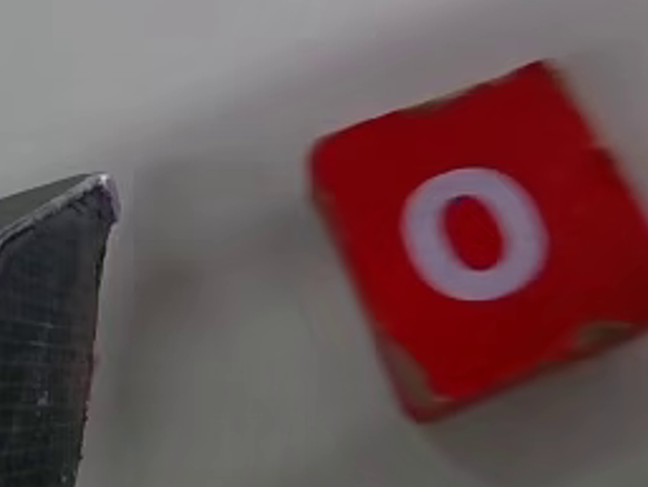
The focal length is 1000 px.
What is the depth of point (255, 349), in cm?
10.6
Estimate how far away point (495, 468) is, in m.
0.100
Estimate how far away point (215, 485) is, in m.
0.099
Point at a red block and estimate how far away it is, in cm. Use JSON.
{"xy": [495, 240], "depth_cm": 9.9}
